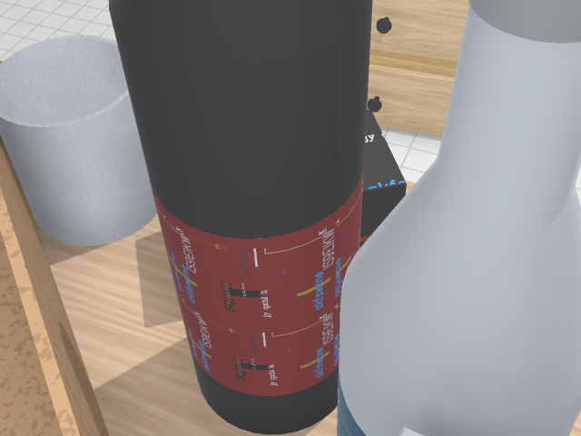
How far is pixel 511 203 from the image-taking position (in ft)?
0.53

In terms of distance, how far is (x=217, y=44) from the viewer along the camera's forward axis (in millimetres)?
218

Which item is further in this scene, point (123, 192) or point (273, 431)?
point (123, 192)

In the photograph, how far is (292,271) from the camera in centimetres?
29.4

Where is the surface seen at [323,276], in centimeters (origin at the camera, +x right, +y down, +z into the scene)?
(1.4, 2.4, 30.6)

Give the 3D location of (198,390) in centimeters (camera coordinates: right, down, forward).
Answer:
(-5.1, 9.4, 40.9)

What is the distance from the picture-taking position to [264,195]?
26.0cm

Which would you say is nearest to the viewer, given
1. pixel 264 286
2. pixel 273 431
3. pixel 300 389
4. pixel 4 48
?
pixel 264 286

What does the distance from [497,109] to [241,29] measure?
0.307 feet

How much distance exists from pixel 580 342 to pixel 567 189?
4.5 centimetres

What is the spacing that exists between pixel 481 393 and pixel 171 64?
129 mm

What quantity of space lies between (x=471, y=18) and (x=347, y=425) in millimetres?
144

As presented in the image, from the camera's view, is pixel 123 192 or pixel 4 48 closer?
pixel 123 192

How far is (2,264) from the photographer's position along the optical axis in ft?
1.54

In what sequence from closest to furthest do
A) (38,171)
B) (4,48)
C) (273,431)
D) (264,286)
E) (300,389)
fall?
1. (264,286)
2. (300,389)
3. (273,431)
4. (38,171)
5. (4,48)

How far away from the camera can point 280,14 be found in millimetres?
217

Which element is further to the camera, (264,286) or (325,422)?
(325,422)

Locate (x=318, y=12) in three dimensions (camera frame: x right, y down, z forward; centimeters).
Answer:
(0.8, -6.1, 22.2)

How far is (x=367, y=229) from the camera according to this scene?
433mm

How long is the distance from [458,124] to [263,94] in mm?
84

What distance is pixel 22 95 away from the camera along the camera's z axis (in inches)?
18.66

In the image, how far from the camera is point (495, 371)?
183 mm

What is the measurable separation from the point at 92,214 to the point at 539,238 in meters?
0.34
